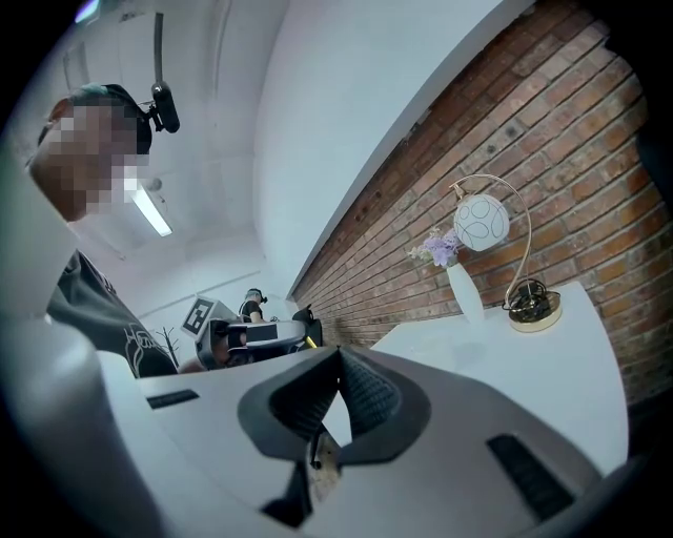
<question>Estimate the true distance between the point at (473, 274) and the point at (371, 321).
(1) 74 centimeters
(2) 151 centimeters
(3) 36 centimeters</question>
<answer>(1) 74 centimeters</answer>
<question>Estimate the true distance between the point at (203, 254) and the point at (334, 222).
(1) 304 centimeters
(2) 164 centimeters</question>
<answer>(1) 304 centimeters</answer>
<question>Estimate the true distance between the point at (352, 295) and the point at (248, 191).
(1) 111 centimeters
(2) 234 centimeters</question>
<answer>(2) 234 centimeters</answer>
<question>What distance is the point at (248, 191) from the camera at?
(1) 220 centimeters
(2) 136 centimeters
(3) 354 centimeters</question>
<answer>(1) 220 centimeters</answer>
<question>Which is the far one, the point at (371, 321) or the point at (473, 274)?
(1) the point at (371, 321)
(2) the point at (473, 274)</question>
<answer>(1) the point at (371, 321)</answer>
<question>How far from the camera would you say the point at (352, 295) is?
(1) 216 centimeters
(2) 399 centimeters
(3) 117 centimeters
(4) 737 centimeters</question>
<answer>(3) 117 centimeters</answer>
